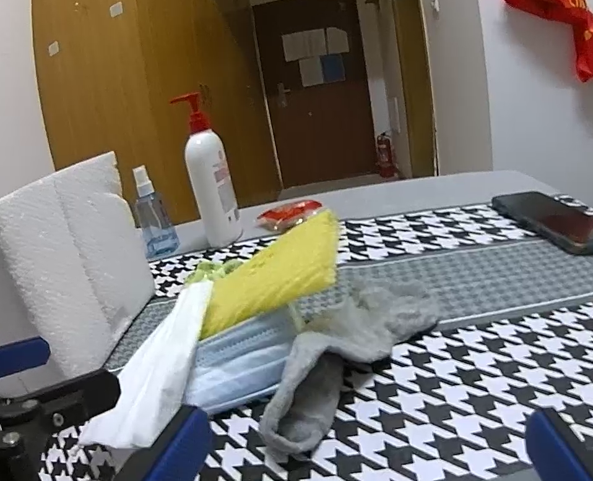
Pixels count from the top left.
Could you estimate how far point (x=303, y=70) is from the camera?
3650 mm
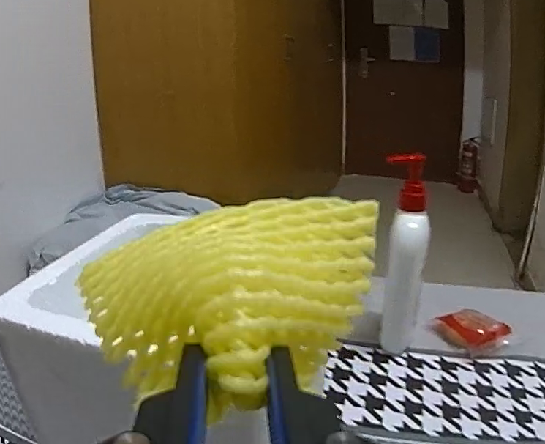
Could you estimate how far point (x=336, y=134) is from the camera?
3551 mm
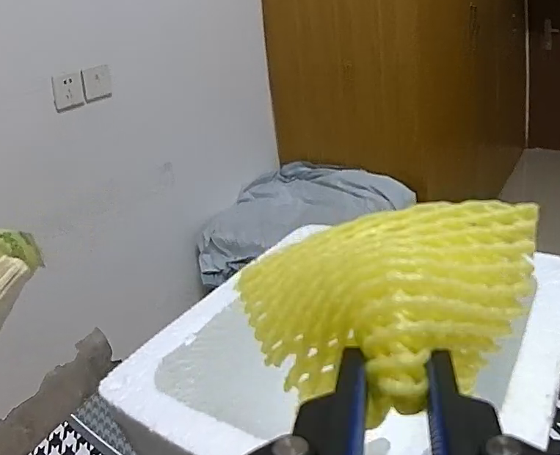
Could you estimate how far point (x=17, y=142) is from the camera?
926 mm
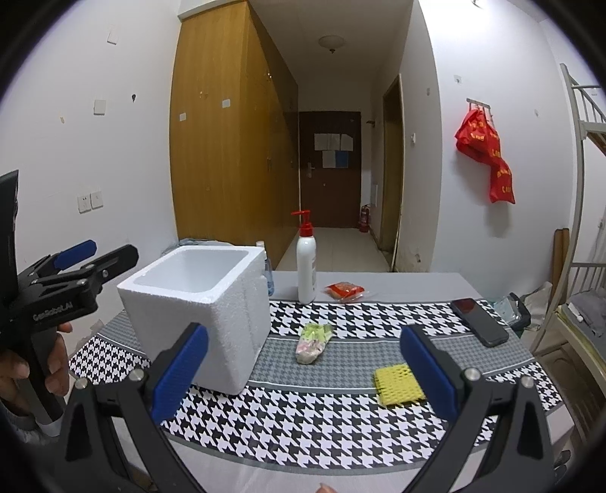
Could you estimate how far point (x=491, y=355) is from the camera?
294 mm
